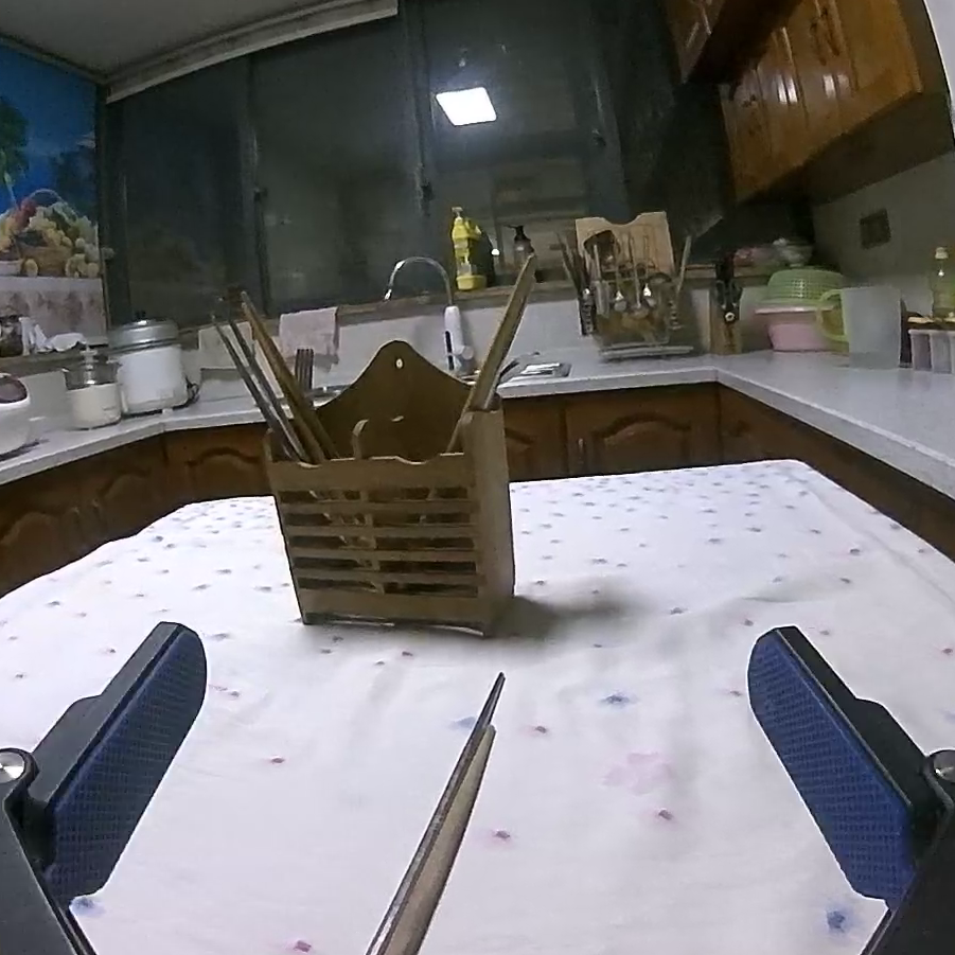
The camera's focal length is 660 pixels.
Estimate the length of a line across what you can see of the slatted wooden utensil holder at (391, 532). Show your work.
Real span ≈ 18.4 cm
Edge pixels: (378, 352), (398, 621)
Span in the image = sqrt((398 - 378)^2 + (621 - 352)^2) = 270 px
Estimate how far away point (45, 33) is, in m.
1.68
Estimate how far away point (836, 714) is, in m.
0.07
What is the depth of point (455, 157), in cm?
210.2
